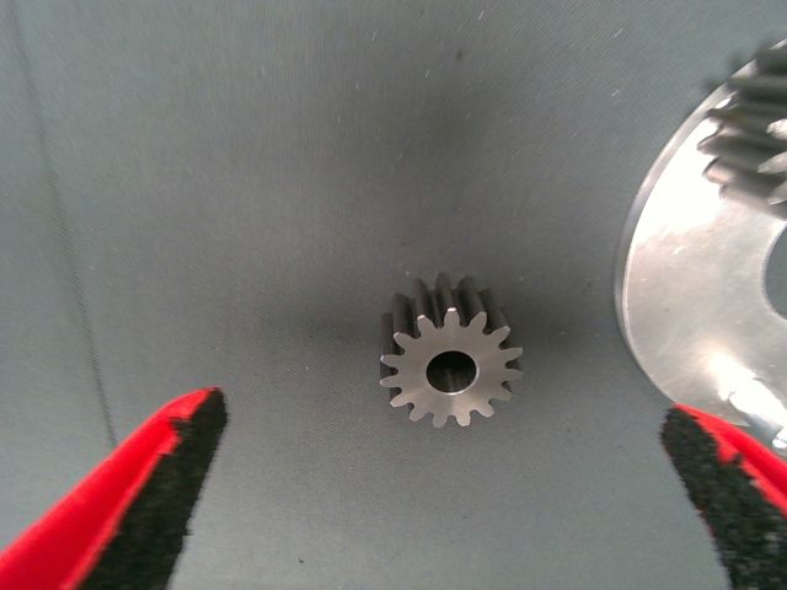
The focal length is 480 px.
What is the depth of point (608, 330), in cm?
16.1
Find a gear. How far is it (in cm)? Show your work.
Pixel: (446, 361)
Opposite edges: (383, 350), (522, 350)
Size in the image = 522 - 383 = 139 px
Physical size ≈ 4.0 cm
Distance from the camera = focal length * physical size / size in the image = 480 * 4.0 / 139 = 13.8 cm
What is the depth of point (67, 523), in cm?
6.1
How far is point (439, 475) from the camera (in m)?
0.190
